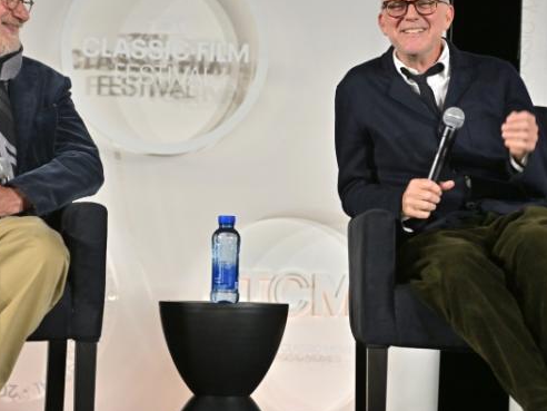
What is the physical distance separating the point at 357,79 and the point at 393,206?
0.64 metres

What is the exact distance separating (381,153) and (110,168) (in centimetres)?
250

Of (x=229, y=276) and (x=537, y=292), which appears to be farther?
(x=229, y=276)

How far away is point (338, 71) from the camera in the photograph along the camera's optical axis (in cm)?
888

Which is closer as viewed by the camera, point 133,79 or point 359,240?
point 359,240

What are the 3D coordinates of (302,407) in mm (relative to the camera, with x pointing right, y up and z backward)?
(98, -673, -8768)

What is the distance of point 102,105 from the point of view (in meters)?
8.95

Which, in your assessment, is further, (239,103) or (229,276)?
(239,103)

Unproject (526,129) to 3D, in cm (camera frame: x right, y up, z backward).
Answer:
(58, 17, -599)

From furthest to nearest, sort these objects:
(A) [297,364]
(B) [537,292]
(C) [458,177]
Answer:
1. (A) [297,364]
2. (C) [458,177]
3. (B) [537,292]

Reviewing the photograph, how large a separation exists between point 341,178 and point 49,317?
1.23 m

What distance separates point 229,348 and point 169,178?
3085 millimetres

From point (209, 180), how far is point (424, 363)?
0.96 metres

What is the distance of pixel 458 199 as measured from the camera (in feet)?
21.2

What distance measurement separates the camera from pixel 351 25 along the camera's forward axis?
29.2 feet

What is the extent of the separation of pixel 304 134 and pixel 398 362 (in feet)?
2.79

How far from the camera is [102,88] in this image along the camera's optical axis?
8938 mm

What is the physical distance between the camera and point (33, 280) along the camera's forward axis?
212 inches

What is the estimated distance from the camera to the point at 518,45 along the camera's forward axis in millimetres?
8744

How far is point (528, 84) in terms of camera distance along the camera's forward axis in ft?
28.9

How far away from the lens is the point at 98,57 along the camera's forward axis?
894 cm

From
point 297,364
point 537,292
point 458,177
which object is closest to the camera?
point 537,292

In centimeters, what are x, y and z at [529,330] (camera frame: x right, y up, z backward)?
(54, -26, -557)
